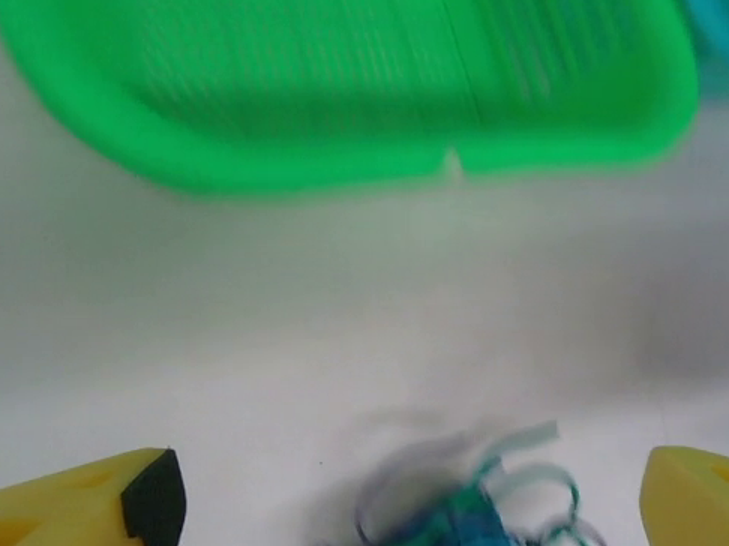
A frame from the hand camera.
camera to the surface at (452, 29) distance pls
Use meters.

0.325 m

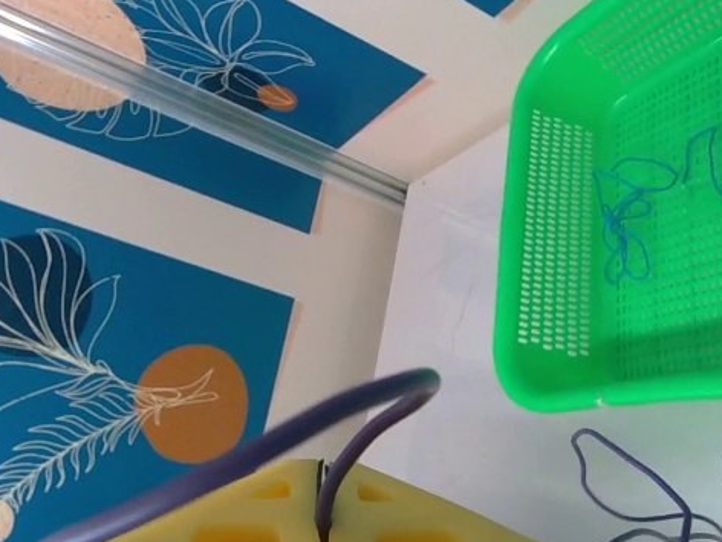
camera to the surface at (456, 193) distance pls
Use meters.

0.855 m

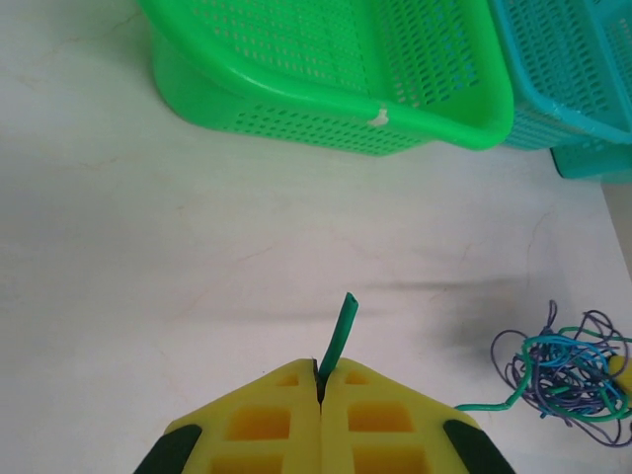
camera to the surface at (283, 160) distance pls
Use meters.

0.271 m

